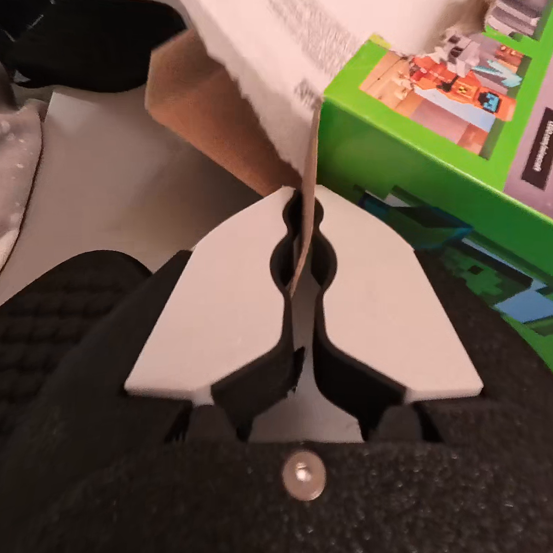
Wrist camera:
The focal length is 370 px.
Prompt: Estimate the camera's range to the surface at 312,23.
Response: Close to 12.8 centimeters.

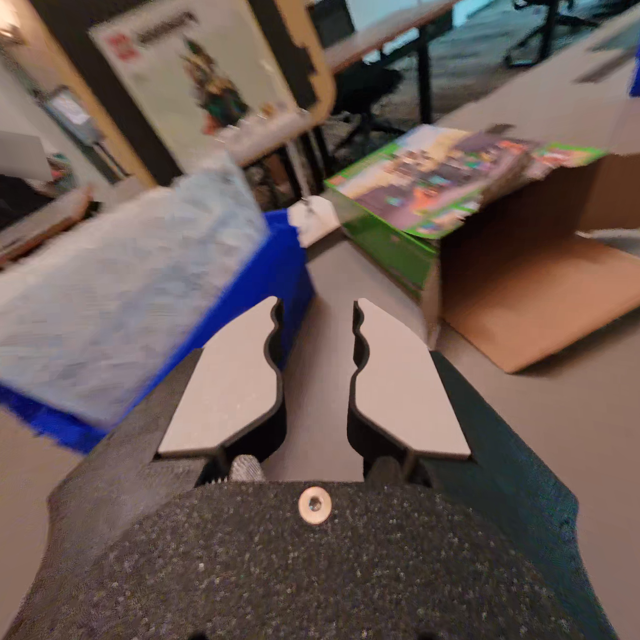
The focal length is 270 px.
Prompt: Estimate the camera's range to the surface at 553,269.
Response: Close to 29.8 centimeters.

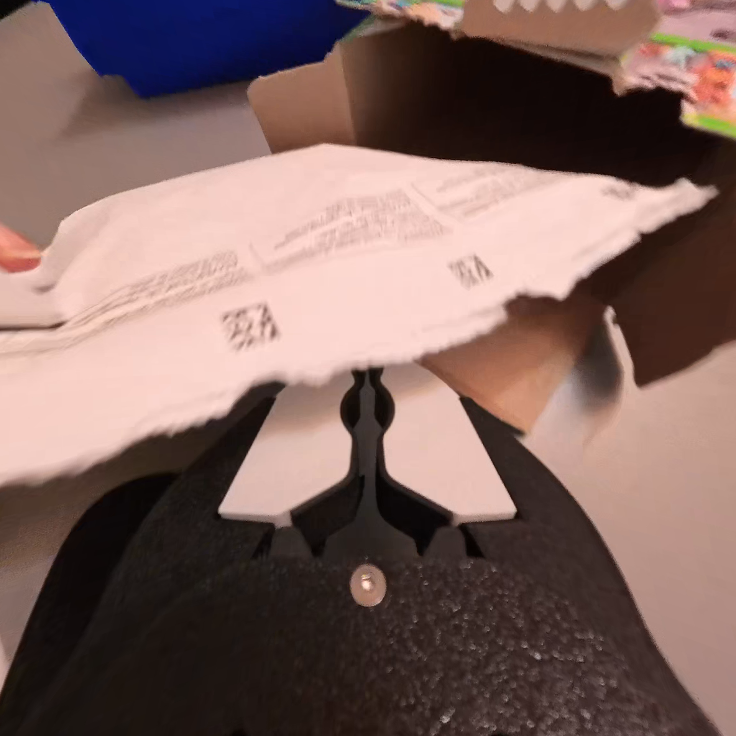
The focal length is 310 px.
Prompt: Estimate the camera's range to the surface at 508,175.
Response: Close to 11.6 centimeters.

